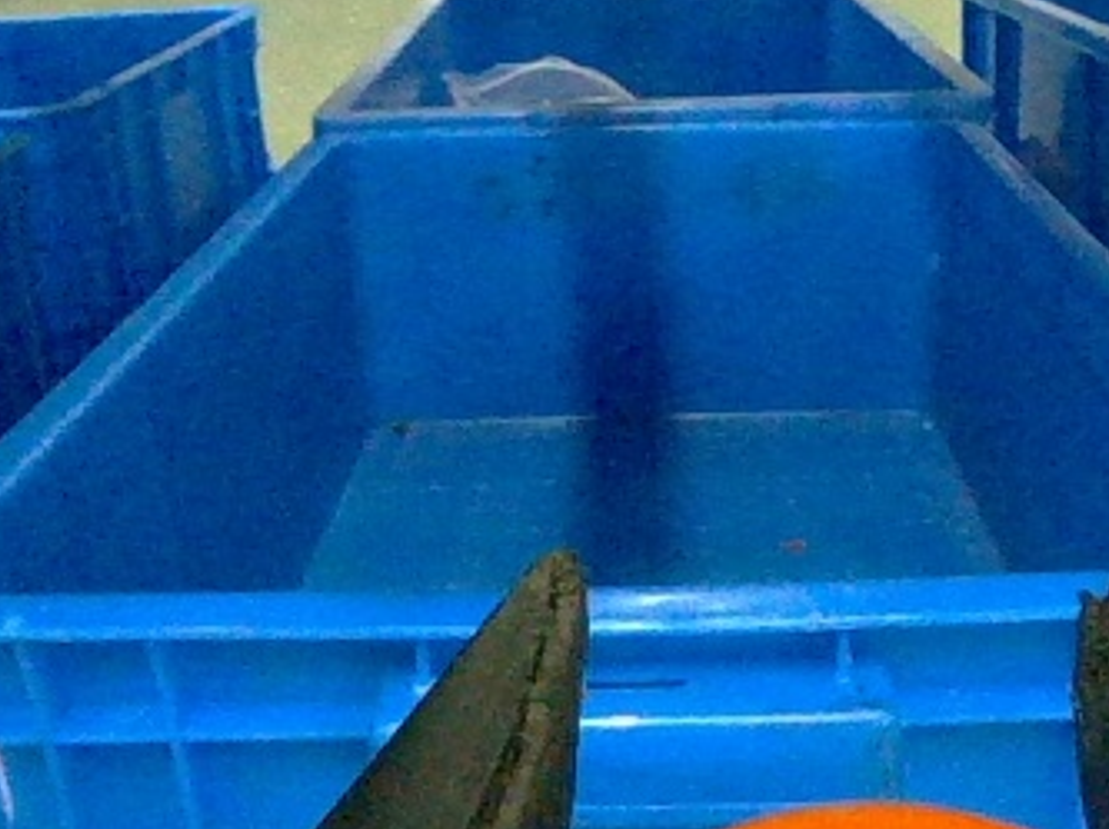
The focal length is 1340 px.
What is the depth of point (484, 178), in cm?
67.7
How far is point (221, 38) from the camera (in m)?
1.024
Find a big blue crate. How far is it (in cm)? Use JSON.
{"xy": [837, 404], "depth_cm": 71.4}
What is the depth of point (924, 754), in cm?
28.4
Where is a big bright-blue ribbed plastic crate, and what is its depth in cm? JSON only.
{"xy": [704, 51], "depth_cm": 111.1}
